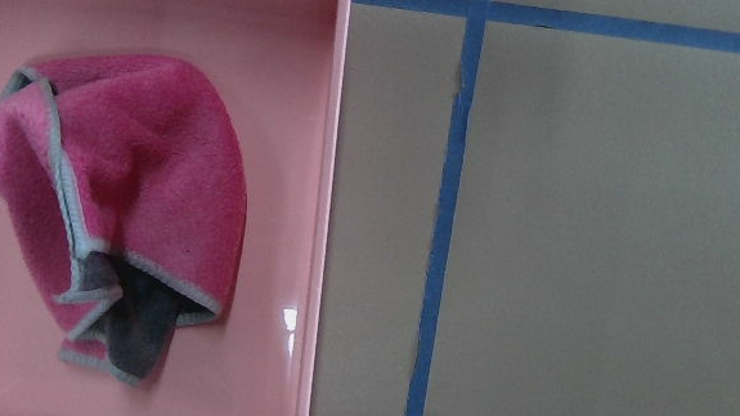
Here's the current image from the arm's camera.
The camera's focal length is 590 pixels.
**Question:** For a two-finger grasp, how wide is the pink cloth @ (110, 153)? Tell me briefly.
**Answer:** Something like 11.8 cm.

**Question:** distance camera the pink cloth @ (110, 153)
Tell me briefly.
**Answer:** About 28.2 cm from the camera.

